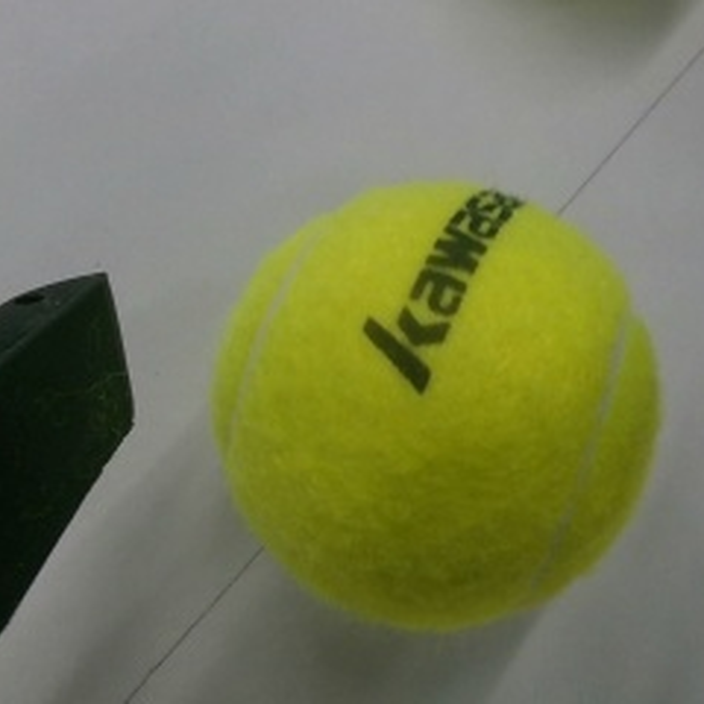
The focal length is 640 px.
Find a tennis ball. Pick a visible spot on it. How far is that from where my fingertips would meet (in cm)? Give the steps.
Where the fingertips would meet: pixel (429, 324), depth ≈ 10.8 cm
Tennis ball: pixel (435, 388), depth ≈ 6.8 cm
Ahead = object depth − fingertip depth = 6.8 − 10.8 = -4.0 cm
Right of the fingertips ≈ -0.1 cm
Down from the fingertips ≈ 0.9 cm
Distance = √(ahead² + right² + down²) = √((-4.0)² + (-0.1)² + 0.9²) = 4.1 cm
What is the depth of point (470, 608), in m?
0.079
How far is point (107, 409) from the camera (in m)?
0.084
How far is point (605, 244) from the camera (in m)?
0.151
